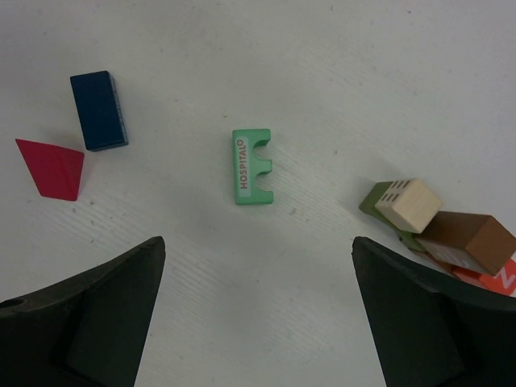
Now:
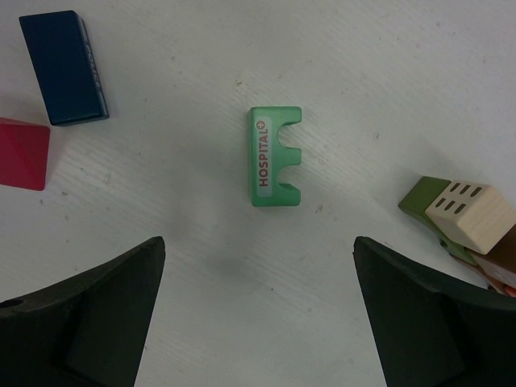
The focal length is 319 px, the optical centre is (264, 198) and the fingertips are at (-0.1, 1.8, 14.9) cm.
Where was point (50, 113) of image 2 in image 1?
[86, 141]
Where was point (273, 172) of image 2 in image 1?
[251, 177]
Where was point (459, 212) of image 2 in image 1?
[395, 200]
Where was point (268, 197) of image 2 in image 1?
[247, 196]
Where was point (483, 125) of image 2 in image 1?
[421, 141]
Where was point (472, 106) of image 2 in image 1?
[410, 126]
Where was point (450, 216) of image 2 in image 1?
[389, 204]
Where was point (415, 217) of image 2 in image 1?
[372, 214]
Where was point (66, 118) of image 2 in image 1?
[97, 144]
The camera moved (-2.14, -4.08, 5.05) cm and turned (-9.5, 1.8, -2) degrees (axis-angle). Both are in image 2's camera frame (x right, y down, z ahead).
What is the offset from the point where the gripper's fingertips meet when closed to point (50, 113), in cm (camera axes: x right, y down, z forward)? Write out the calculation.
In image 1: (86, 141)
Lens distortion: small
Corrected for the turn = (86, 141) rotated by (9.5, -1.8, 2) degrees = (67, 76)
Disparity in y = 76 - 113 = -37 px
Pixels from centre = 76 - 198 = -122 px
Depth = (focal length · move down - pixels from centre · move ahead) / disparity = (319 · (-4.08) - (-122) · 5.05) / (-37) = (-1301.52 - (-616.1)) / (-37) = -685.42 / (-37) = 18.5 cm
Right of the camera ≈ -12.6 cm
Down from the camera ≈ -5.0 cm
Offset = (right, down, depth) - fingertips = (-12.6, -5.0, 18.5) - (-0.1, 1.8, 14.9) = (-12.5, -6.8, 3.6) cm
Between the fingers? no
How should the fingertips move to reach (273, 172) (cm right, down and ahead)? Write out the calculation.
In image 1: (251, 177)
Lens distortion: small
Corrected for the turn = (251, 177) rotated by (9.5, -1.8, 2) degrees = (242, 122)
Disparity in y = 122 - 172 = -50 px
Pixels from centre = 122 - 198 = -76 px
Depth = (focal length · move down - pixels from centre · move ahead) / disparity = (319 · (-4.08) - (-76) · 5.05) / (-50) = (-1301.52 - (-383.8)) / (-50) = -917.72 / (-50) = 18.4 cm
Right of the camera = (x - centre x) · depth / focal length = (273 - 264) · 18.4 / 319 = 0.5 cm
Down from the camera = (y - centre y) · depth / focal length = (172 - 198) · 18.4 / 319 = -1.5 cm
Offset = (right, down, depth) - fingertips = (0.5, -1.5, 18.4) - (-0.1, 1.8, 14.9) = (0.6, -3.3, 3.5) cm
Between the fingers? no
